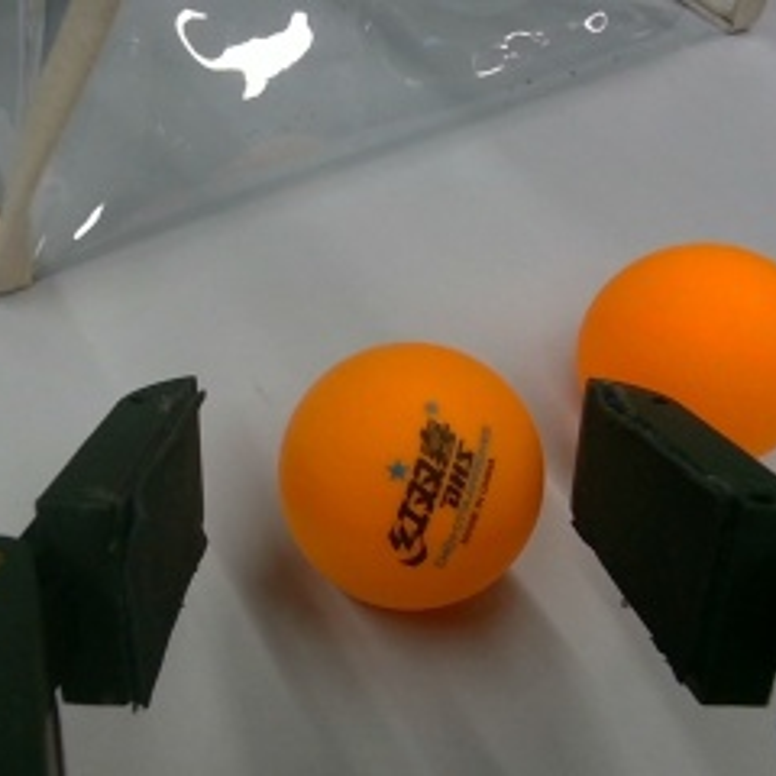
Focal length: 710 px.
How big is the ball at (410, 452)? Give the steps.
True size ≈ 3.7 cm
Endpoints: (410, 344), (410, 609)
Size in pixels = 609 − 344 = 265 px
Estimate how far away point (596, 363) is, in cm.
12.4
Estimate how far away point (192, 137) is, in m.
0.182
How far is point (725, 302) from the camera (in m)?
0.108
